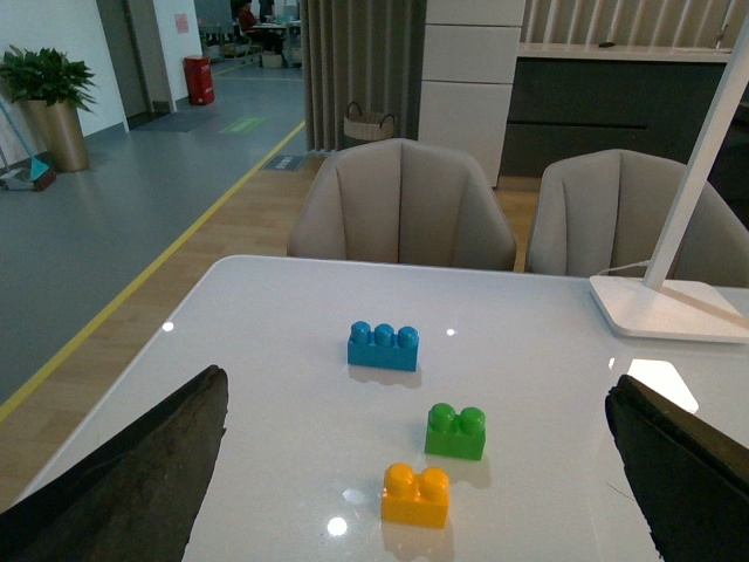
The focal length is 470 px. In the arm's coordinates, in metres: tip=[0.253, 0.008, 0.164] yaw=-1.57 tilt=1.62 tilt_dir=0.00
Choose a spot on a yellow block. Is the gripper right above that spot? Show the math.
Yellow block: pixel (416, 493)
Where the gripper would land: below the image
Gap right in the image: about 0.038 m
Gap up in the image: about 0.214 m
Image right, in the arm's axes = (cos(yaw), sin(yaw)) = (cos(-1.57), sin(-1.57)) = (0.001, -1.000)
Image up, in the arm's axes = (-sin(yaw), cos(yaw)) = (1.000, 0.001)
Move = gap right * image right + gap up * image up = 0.038 * (0.001, -1.000) + 0.214 * (1.000, 0.001) = (0.214, -0.038) m
New position = tip + move = (0.253, 0.008) + (0.214, -0.038) = (0.467, -0.030) m
Length of the move = sqrt(0.214^2 + (-0.038)^2) = 0.217 m
Lined up (within 0.02 m)? 0.217 >= 0.02, so no
